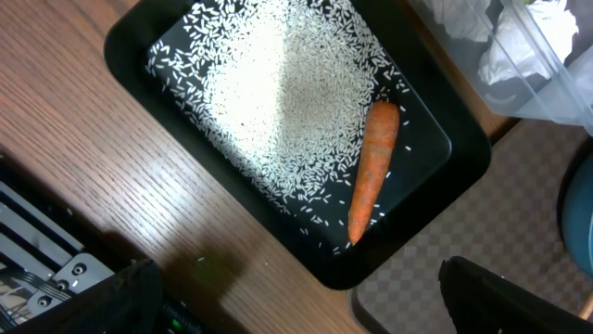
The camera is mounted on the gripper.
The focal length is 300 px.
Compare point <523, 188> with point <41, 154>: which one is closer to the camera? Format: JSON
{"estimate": "point <41, 154>"}
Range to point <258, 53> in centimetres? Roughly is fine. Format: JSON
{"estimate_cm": 25}
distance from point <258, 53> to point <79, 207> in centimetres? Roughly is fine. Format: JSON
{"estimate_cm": 20}
